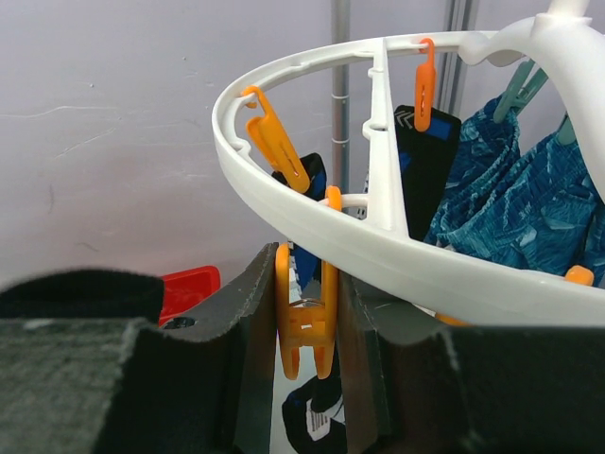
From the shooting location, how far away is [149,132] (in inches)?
19.49

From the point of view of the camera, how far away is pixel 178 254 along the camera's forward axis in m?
0.619

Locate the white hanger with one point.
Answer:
(312, 235)

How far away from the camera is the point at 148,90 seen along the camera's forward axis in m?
0.465

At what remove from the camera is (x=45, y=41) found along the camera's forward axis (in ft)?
1.341

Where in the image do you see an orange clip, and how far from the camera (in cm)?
[304, 327], 12.7 cm

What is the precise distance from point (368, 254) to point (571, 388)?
0.068m

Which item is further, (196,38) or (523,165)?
(196,38)

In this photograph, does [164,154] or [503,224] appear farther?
[164,154]

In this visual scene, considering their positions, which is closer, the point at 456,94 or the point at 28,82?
the point at 28,82

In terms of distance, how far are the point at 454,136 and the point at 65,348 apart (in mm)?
236

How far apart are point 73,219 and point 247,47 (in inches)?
13.69

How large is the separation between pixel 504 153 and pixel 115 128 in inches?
17.98

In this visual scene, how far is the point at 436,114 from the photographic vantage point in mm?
223

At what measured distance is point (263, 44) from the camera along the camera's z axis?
475mm

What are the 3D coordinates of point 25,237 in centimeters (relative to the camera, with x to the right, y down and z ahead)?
(-40.4, 1.2, 52.6)

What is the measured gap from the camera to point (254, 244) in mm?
652

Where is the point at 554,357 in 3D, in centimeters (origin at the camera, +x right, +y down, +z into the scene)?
(2.4, 1.2, 3.5)

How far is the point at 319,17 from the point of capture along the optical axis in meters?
0.476
